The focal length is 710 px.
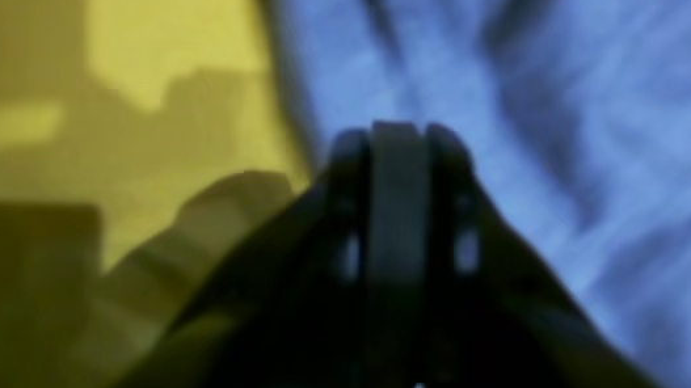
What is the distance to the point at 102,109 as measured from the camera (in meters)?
0.166

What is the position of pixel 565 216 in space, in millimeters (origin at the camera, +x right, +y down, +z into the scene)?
(58, 6, 183)

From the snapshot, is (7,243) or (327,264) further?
(7,243)

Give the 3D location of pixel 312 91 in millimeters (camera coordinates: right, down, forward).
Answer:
(-8, -24, 173)

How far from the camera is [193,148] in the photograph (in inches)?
6.67

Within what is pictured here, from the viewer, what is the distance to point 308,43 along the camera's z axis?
0.570 ft

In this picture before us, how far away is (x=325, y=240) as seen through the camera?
92 millimetres

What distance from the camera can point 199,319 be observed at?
8.2cm

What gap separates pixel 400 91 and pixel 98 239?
0.079m

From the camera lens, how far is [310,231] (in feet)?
0.309

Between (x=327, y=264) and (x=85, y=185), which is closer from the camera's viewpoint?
(x=327, y=264)

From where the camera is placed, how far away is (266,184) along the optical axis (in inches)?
6.76

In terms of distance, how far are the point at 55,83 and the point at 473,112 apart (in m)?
0.098

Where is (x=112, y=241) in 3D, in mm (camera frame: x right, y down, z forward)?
(-53, 11, 165)

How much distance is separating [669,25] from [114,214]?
6.13 inches

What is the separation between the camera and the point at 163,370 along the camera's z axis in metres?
0.073

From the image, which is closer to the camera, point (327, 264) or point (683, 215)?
point (327, 264)

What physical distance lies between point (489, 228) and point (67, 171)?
108 millimetres

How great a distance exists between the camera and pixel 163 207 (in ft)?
0.549

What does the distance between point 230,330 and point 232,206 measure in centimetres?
9.3

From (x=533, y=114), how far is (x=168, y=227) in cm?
9.5
